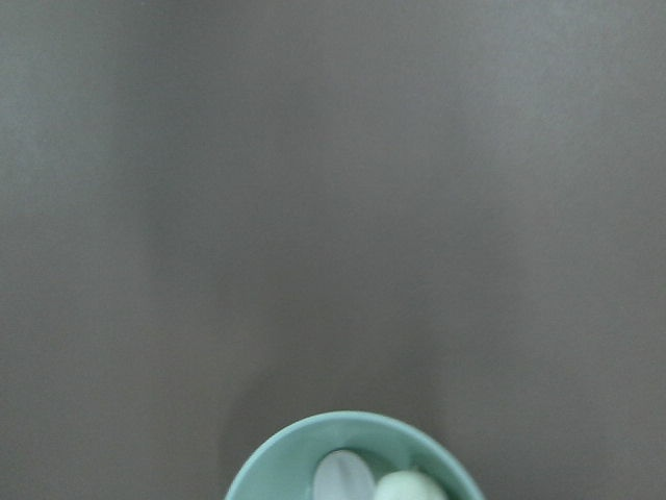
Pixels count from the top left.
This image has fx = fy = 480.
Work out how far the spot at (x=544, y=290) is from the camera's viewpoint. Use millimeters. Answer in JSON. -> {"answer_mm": 270}
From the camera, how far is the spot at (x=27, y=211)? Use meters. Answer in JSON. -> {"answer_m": 0.350}
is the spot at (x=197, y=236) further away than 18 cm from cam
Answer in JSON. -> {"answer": true}
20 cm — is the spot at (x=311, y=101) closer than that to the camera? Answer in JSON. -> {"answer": false}
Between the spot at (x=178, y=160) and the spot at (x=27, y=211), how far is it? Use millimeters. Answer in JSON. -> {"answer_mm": 122}
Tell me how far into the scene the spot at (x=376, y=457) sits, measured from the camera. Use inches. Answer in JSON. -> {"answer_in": 10.1}
